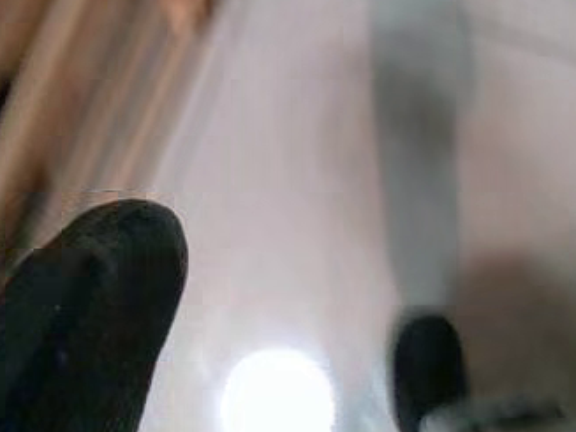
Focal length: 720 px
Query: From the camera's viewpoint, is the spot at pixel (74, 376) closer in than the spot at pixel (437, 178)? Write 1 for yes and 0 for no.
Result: 1
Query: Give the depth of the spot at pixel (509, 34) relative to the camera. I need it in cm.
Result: 65 centimetres
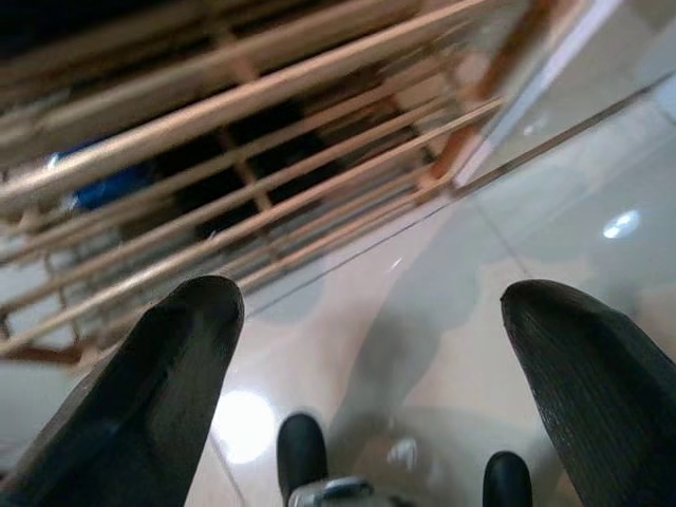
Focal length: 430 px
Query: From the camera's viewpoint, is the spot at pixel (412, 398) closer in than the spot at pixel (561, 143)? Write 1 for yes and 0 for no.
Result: 1
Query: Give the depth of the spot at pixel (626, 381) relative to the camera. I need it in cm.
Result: 6 centimetres
